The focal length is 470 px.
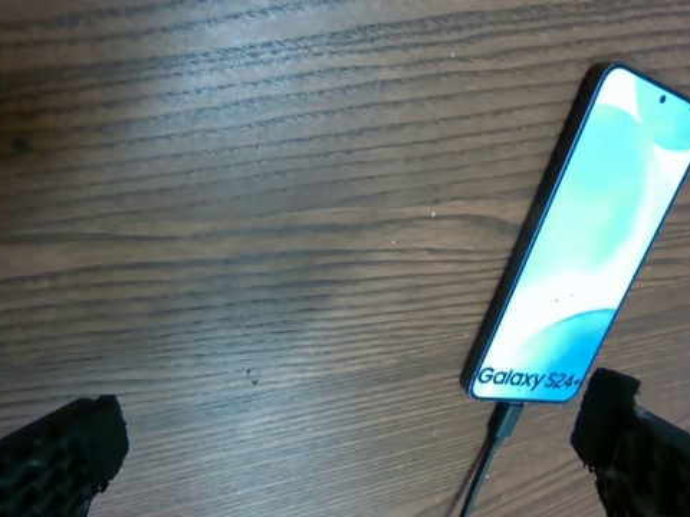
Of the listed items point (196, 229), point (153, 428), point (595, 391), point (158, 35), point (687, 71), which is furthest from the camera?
point (687, 71)

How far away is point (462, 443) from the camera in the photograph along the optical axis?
24.5 centimetres

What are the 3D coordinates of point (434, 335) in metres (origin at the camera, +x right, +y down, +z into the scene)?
(0.040, 0.034, 0.210)

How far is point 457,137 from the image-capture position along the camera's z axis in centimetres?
17.8

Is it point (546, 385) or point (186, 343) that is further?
point (546, 385)

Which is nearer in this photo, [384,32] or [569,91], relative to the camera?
[384,32]

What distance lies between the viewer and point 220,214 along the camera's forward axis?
15.4 centimetres

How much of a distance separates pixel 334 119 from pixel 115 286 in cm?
9.1

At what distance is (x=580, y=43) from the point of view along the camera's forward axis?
18.4 centimetres

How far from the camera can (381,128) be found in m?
0.165

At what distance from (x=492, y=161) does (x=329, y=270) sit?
0.257 ft

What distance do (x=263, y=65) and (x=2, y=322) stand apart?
0.372 feet

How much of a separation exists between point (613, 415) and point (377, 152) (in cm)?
11.1

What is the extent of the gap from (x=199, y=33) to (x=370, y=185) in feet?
0.245

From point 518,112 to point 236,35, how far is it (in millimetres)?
111

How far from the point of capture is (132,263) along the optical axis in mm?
149

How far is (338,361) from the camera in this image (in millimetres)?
195

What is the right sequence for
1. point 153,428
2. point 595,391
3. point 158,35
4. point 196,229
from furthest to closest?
point 153,428
point 196,229
point 158,35
point 595,391

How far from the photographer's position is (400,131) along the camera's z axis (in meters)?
0.168

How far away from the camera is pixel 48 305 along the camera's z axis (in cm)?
14.4

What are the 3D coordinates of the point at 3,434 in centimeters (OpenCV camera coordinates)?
(-11.5, 5.9, 15.3)

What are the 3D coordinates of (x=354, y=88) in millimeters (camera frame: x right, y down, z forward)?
(3, -57, 156)

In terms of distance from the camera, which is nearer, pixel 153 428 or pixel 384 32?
pixel 384 32
